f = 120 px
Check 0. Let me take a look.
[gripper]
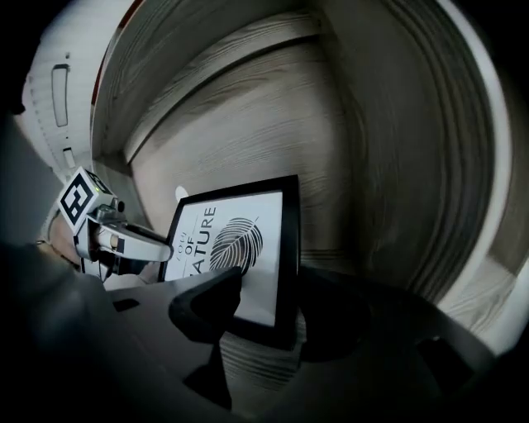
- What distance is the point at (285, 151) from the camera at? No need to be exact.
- 14 centimetres.
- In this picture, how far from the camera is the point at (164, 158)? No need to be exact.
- 21 centimetres.
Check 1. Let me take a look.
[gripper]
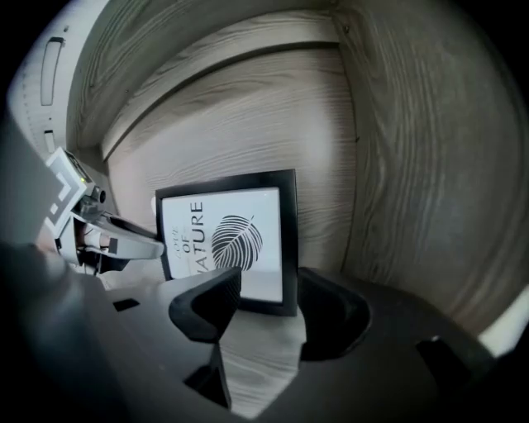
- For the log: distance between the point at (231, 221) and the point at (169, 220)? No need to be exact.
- 10 centimetres.
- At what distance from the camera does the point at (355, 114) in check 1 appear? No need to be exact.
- 8 centimetres.
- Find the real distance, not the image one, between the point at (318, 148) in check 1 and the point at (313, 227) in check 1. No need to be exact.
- 8 centimetres.
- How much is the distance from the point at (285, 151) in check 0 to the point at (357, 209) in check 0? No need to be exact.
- 11 centimetres.
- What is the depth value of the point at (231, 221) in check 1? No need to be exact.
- 12 centimetres.
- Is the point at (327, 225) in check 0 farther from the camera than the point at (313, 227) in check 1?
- Yep.
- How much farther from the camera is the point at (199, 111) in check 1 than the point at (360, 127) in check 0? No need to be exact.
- 3 centimetres.
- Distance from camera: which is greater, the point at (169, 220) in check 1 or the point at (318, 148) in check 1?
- The point at (169, 220) in check 1.
